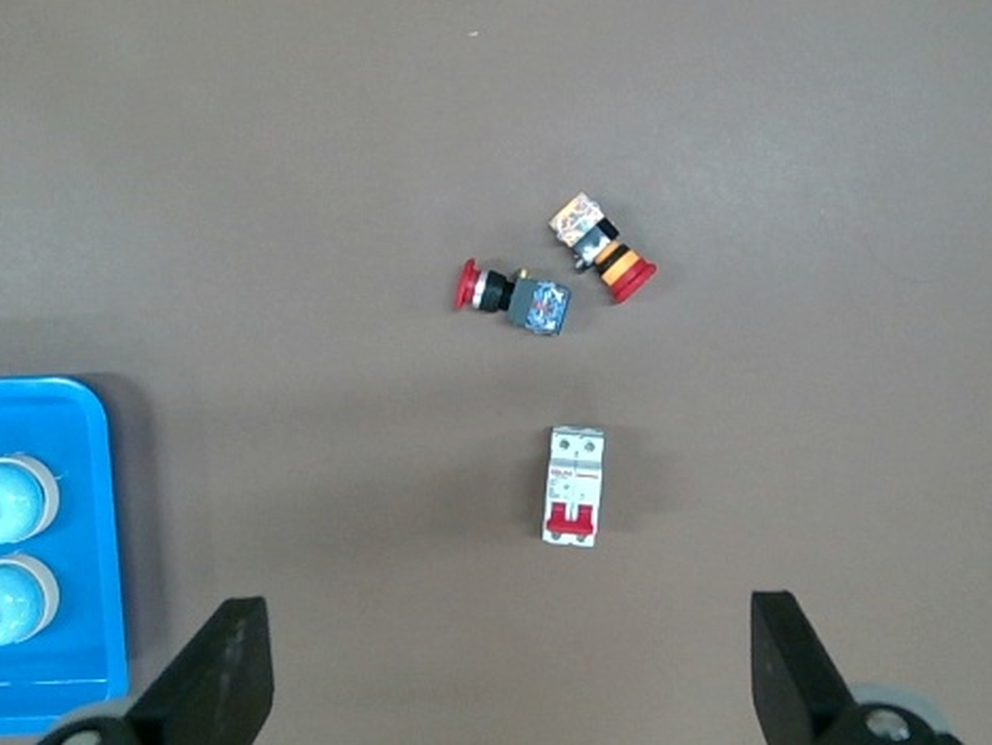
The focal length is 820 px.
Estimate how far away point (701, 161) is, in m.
0.586
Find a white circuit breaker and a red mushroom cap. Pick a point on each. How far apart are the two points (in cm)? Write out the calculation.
White circuit breaker: pixel (575, 486), depth ≈ 53.9 cm
Red mushroom cap: pixel (469, 285), depth ≈ 56.9 cm
Offset across the image ≈ 15.2 cm
Depth offset = 56.9 − 53.9 = 3.0 cm
Straight-line distance = √(offset across the image² + depth offset²) = √(15.2² + 3.0²) = 15.5 cm
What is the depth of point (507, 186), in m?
0.591
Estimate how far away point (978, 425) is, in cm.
59.2
